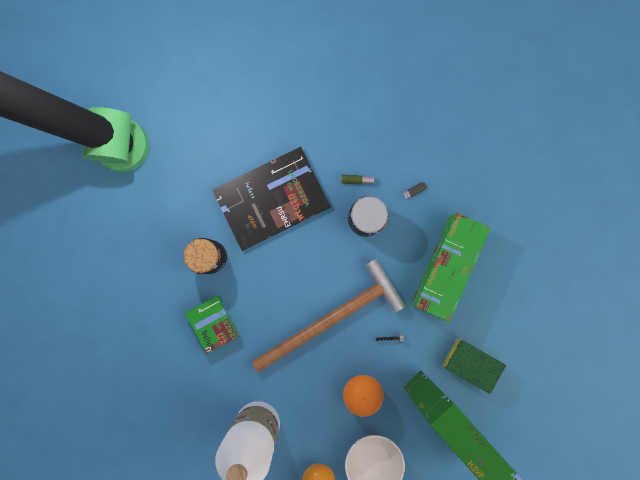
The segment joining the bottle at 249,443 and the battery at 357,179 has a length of 0.541 metres.
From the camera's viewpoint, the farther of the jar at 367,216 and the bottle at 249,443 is the jar.
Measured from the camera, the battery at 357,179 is 1.205 metres away.
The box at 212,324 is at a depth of 1.181 metres.
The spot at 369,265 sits 1.190 metres from the camera.
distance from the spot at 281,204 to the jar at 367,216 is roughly 0.185 metres
